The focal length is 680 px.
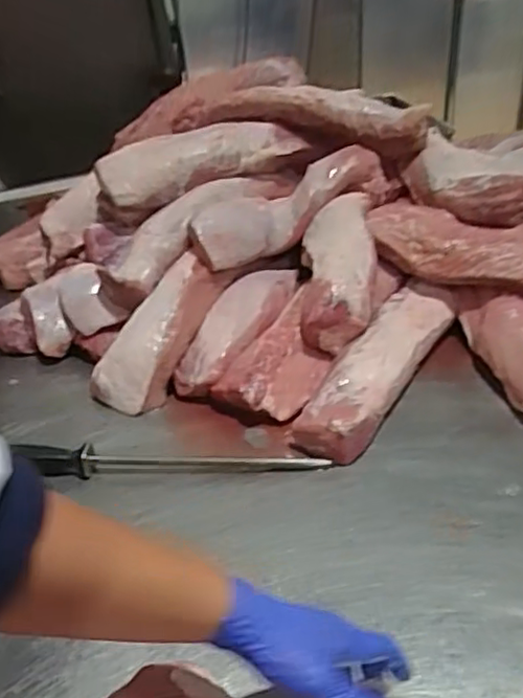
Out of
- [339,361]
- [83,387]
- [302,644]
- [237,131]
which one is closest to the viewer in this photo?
[302,644]

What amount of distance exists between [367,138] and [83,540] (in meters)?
0.940

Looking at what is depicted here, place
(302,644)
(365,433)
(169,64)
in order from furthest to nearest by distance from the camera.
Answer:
(169,64) → (365,433) → (302,644)

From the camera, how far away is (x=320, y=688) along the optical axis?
425 millimetres

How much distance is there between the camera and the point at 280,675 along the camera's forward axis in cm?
42.9

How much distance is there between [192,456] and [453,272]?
1.564 ft

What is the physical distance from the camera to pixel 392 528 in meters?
0.706

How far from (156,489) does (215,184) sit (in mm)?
533

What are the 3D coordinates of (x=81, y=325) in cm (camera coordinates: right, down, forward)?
(-28.5, -3.6, 106.2)

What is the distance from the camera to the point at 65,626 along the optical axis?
41.4cm

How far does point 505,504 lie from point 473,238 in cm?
45.1

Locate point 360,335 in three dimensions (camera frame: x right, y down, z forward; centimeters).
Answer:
(13.7, -1.8, 94.7)

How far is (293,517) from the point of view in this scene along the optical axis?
2.393 ft

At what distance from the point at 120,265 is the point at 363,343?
1.282 ft

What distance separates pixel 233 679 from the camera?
55.7 cm

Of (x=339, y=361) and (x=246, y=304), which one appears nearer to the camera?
(x=339, y=361)

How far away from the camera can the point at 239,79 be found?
4.078ft

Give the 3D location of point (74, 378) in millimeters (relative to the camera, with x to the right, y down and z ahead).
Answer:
(-291, 46, 1041)

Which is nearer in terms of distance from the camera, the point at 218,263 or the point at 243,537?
the point at 243,537

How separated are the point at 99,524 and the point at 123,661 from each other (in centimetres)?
24.2

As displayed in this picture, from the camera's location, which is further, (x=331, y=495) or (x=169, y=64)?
(x=169, y=64)

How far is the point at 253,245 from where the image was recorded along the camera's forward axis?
107.0cm

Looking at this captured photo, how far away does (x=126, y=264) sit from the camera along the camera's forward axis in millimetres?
1039
